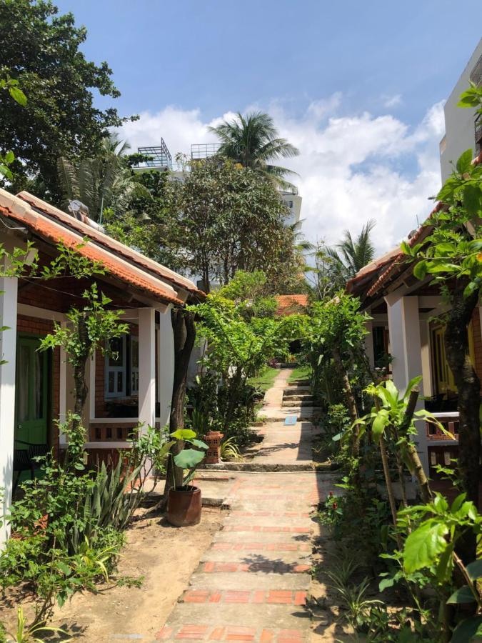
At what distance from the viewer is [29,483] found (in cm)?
419

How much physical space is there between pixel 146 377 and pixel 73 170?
40.1ft

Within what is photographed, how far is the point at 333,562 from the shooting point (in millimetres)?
4559

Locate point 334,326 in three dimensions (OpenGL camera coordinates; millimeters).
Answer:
(1099, -55, -5871)

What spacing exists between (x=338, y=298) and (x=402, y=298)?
93 cm

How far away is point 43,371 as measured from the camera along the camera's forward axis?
829 centimetres

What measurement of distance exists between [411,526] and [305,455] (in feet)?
21.9

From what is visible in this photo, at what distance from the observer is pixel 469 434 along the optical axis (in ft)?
8.50

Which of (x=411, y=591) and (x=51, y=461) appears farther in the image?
(x=51, y=461)

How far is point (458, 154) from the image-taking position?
17.5m

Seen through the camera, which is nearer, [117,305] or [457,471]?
[457,471]

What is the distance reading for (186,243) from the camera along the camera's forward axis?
18031 millimetres

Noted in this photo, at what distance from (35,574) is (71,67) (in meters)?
17.9

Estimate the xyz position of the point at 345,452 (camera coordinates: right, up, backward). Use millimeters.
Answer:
(1159, -1447, -5516)

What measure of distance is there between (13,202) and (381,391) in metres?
3.70

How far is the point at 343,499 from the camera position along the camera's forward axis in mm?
4844

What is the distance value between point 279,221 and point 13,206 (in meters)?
14.6

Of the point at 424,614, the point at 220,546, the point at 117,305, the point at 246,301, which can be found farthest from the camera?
the point at 246,301

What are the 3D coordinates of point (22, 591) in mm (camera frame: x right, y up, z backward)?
(-1789, -2207, -4090)

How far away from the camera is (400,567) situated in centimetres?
322

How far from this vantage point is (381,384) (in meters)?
3.33

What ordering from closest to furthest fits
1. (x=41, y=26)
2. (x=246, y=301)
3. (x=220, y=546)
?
(x=220, y=546) → (x=246, y=301) → (x=41, y=26)

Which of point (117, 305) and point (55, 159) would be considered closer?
point (117, 305)
